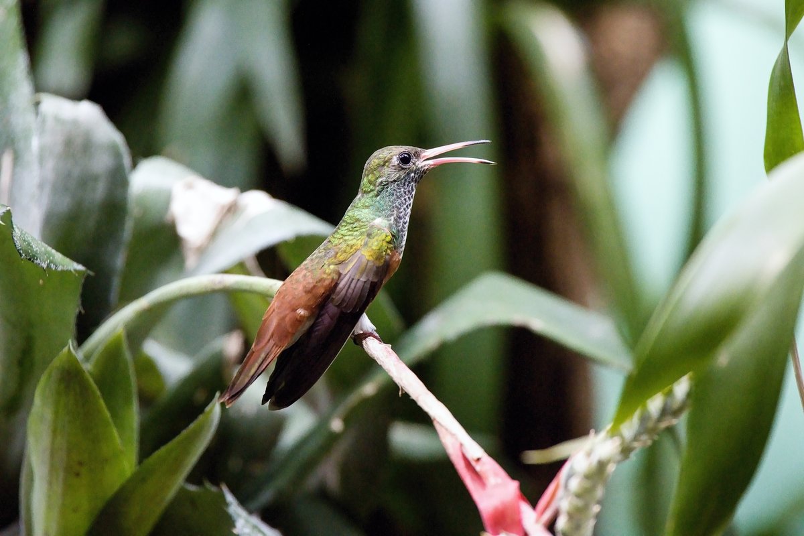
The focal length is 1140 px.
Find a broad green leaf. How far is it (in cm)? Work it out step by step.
Position in the image: (84, 196)
Endpoints: (68, 100), (101, 319)
Apparent span = sqrt((101 - 68)**2 + (319 - 100)**2) = 221 px
Real span ~ 7.2 cm
Distance from the camera = focal length * real span / apparent span = 1140 * 7.2 / 221 = 37.1 cm
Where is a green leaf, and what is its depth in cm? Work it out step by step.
Position in the image: (425, 341)
Endpoints: (244, 492), (569, 302)
Apparent span = sqrt((569 - 244)**2 + (492 - 302)**2) = 376 px
Real span ~ 12.8 cm
Distance from the camera = focal length * real span / apparent span = 1140 * 12.8 / 376 = 38.8 cm
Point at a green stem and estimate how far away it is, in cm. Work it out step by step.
Position in the image: (173, 297)
Endpoints: (81, 345), (274, 279)
Apparent span = sqrt((274 - 81)**2 + (345 - 279)**2) = 204 px
Real span ~ 5.3 cm
Distance from the camera = focal length * real span / apparent span = 1140 * 5.3 / 204 = 29.6 cm
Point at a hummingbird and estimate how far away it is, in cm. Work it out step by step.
Position in the image: (340, 277)
Endpoints: (229, 405), (461, 142)
Apparent span = sqrt((461 - 229)**2 + (405 - 142)**2) = 351 px
Real span ~ 8.6 cm
Distance from the camera = focal length * real span / apparent span = 1140 * 8.6 / 351 = 27.9 cm
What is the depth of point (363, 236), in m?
0.293
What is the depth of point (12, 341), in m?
0.322
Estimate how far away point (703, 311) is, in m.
0.219
